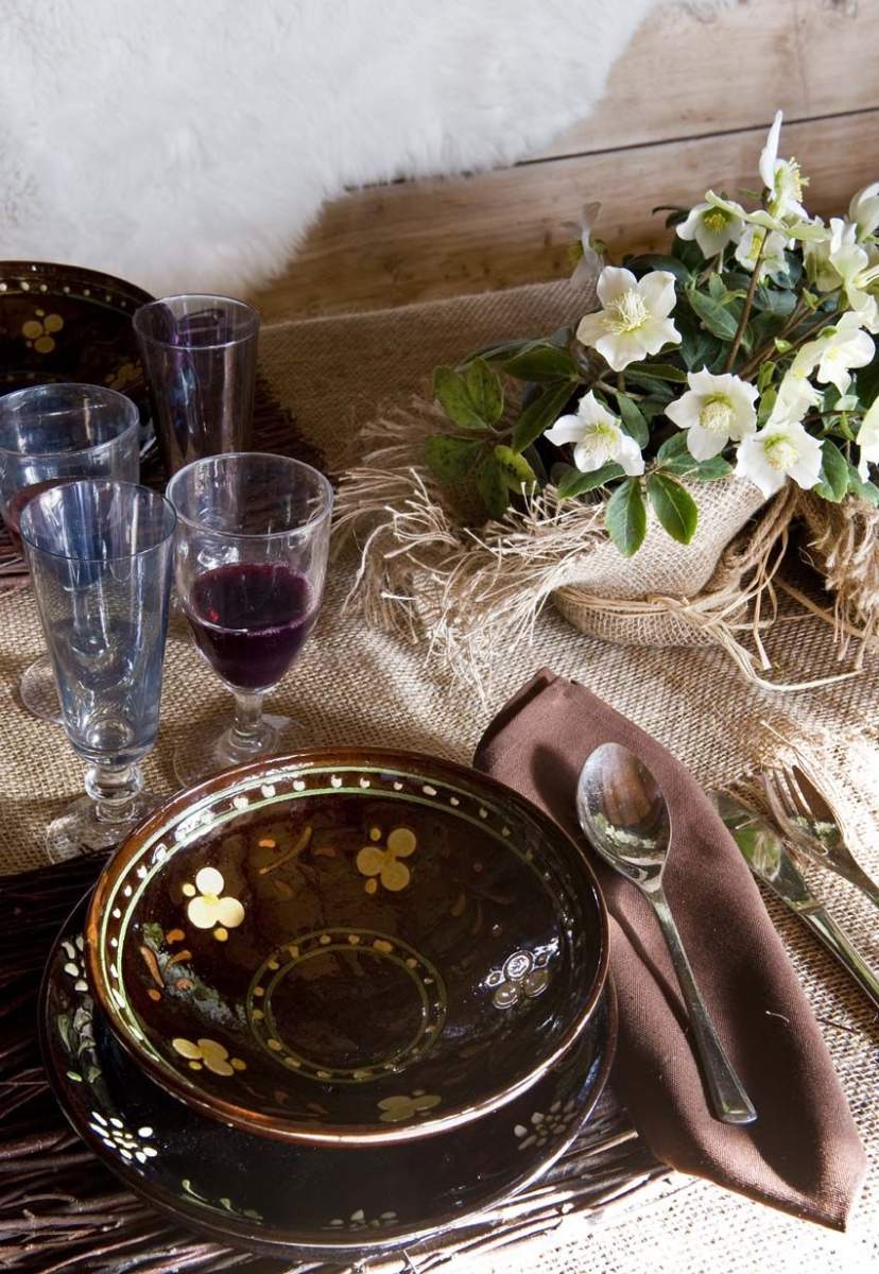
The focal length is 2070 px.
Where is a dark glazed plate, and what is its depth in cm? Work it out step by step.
Pixel: (294, 1172)
Endpoints: (59, 1101), (539, 1172)
Size in the image = sqrt((539 - 59)^2 + (1172 - 1101)^2) = 485 px
True size: about 20.8 cm
Distance = focal length * true size / size in the image = 2070 * 20.8 / 485 = 88.8 cm
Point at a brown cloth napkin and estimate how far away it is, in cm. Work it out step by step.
Pixel: (724, 964)
Endpoints: (540, 674), (839, 1228)
Size in the image = sqrt((839 - 540)^2 + (1228 - 674)^2) = 630 px
True size: about 30.1 cm
Distance = focal length * true size / size in the image = 2070 * 30.1 / 630 = 98.9 cm
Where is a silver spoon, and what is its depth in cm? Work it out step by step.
Pixel: (643, 860)
Endpoints: (600, 745), (738, 1122)
Size in the image = sqrt((738 - 600)^2 + (1122 - 745)^2) = 401 px
True size: about 20.8 cm
Distance = focal length * true size / size in the image = 2070 * 20.8 / 401 = 107.4 cm
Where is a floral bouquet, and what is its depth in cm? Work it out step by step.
Pixel: (689, 368)
Endpoints: (445, 483), (877, 285)
Size in the image = sqrt((877 - 445)^2 + (483 - 285)^2) = 475 px
True size: about 26.8 cm
Distance = focal length * true size / size in the image = 2070 * 26.8 / 475 = 116.8 cm
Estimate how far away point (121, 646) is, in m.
1.05
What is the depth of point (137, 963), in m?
0.95
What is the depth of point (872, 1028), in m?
1.02
